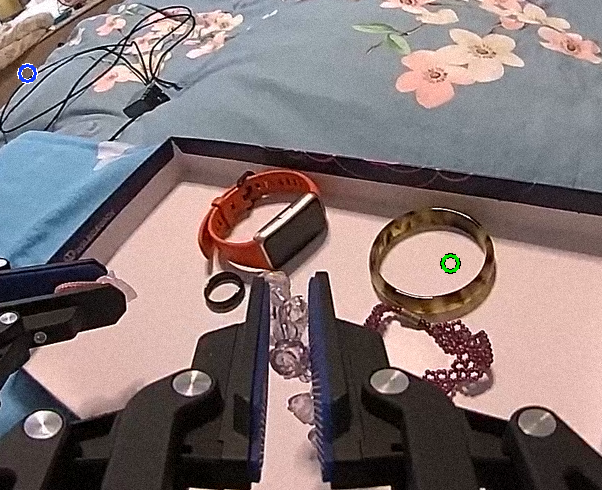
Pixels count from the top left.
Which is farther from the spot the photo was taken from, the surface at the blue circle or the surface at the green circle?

the surface at the blue circle

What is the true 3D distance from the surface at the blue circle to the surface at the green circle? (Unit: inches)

around 89.5 in

